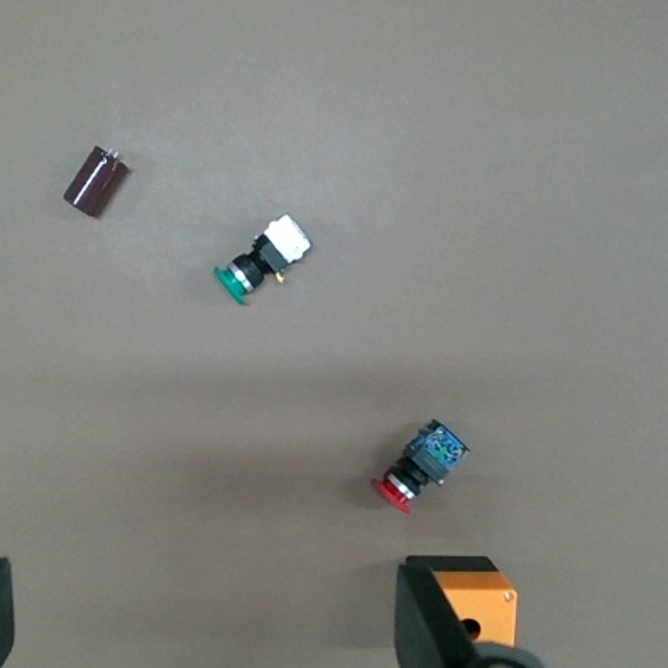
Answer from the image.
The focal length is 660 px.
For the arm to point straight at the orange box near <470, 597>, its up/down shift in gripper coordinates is 19 centimeters down.
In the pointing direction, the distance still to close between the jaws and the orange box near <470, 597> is 34 centimeters.
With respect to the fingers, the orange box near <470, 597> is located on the right.
